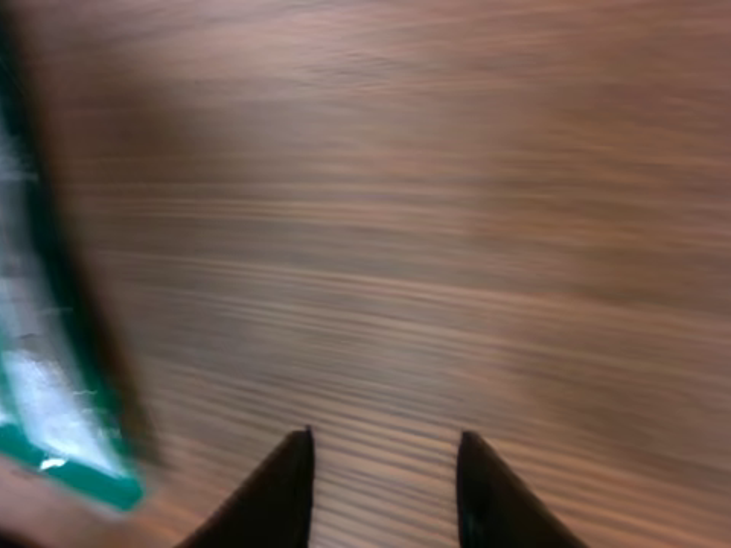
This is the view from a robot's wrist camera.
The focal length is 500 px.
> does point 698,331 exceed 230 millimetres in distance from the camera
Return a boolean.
false
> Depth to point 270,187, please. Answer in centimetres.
Around 13.7 centimetres.
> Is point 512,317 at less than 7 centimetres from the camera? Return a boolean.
false
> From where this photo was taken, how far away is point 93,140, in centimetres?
Roughly 16.3 centimetres from the viewpoint.
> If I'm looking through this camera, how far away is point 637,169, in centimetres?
9.4 centimetres, roughly.
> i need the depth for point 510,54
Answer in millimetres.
The depth is 96 millimetres.
